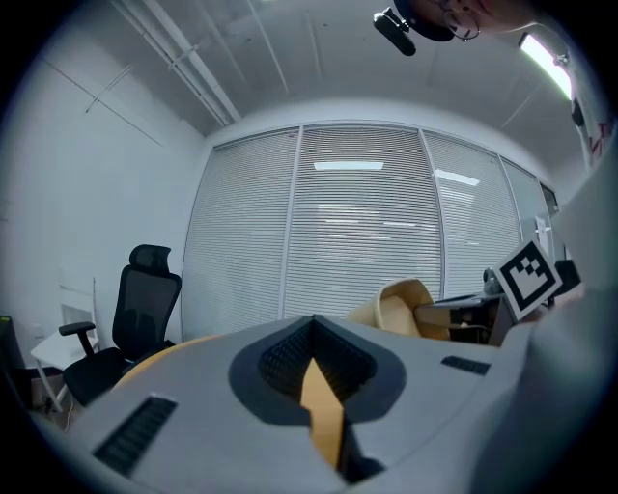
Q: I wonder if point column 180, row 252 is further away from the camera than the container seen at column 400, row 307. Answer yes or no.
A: yes
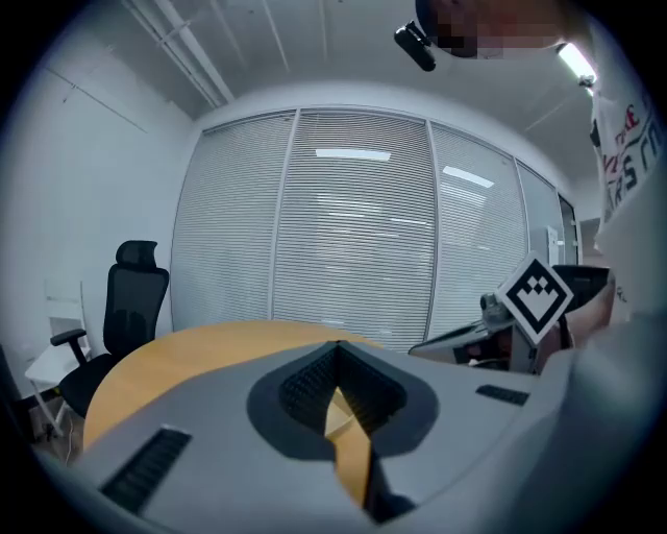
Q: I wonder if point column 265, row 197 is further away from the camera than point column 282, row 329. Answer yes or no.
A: yes
